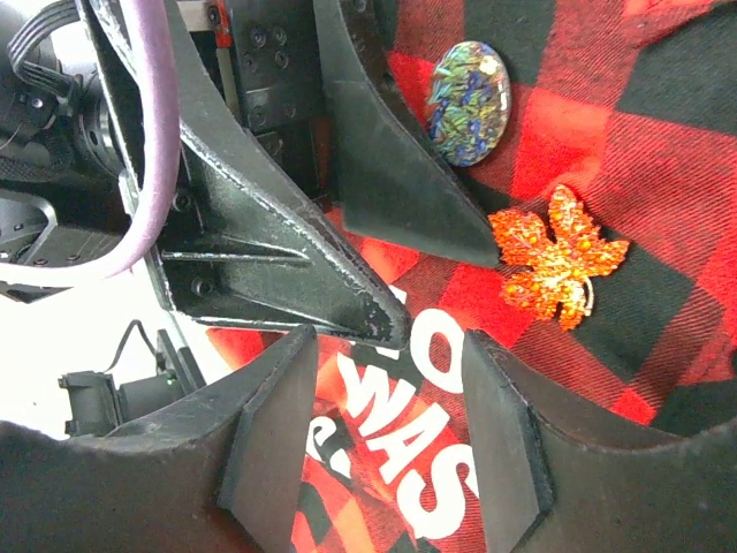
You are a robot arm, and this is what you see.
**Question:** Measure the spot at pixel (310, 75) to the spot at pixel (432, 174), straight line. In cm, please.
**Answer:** 6.3 centimeters

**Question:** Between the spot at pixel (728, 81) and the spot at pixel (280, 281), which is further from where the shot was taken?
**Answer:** the spot at pixel (280, 281)

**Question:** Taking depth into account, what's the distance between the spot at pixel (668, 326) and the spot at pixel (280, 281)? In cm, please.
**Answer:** 11.5 centimeters

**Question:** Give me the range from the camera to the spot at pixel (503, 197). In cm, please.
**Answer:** 18.0 centimeters

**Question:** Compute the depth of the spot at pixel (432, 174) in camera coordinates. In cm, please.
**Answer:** 18.3 centimeters

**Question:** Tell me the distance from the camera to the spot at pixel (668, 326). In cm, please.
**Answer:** 13.3 centimeters

